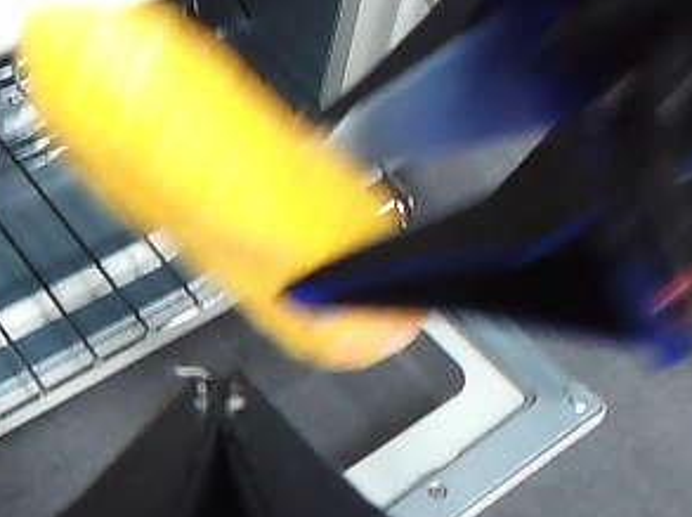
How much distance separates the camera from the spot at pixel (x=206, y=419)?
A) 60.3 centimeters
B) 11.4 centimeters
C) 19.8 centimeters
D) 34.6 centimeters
B) 11.4 centimeters
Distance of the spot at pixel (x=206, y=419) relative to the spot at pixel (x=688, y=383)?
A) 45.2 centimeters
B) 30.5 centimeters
A) 45.2 centimeters
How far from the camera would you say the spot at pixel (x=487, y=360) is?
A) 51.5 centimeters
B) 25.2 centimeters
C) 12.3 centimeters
A) 51.5 centimeters
